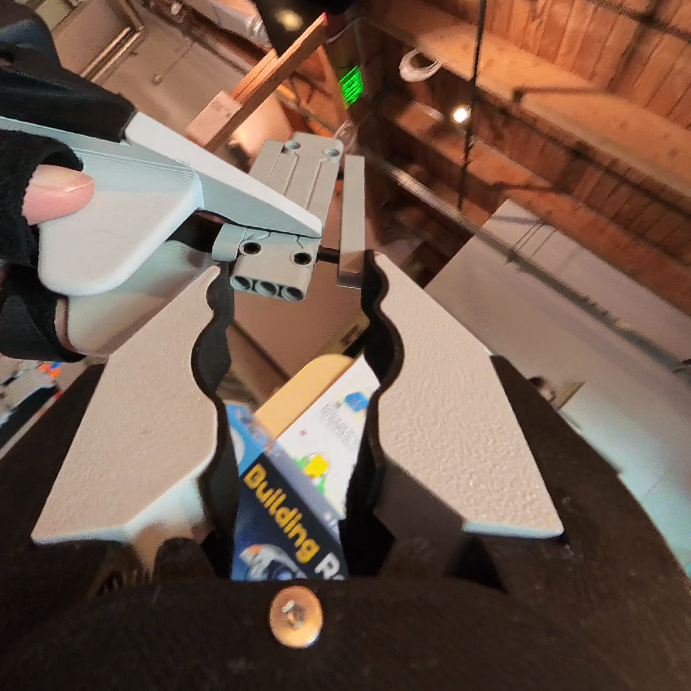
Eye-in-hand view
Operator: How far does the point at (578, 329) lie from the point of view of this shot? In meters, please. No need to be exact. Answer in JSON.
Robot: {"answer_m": 4.58}
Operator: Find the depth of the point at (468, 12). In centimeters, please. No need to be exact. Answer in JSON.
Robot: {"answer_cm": 314}
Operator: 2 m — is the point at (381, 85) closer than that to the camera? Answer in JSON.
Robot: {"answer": false}
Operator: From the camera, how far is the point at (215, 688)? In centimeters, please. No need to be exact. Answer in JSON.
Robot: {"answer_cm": 5}
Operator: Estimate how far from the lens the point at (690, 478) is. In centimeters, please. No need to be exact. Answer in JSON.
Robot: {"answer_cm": 427}
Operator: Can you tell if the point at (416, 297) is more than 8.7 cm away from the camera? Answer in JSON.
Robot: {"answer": true}
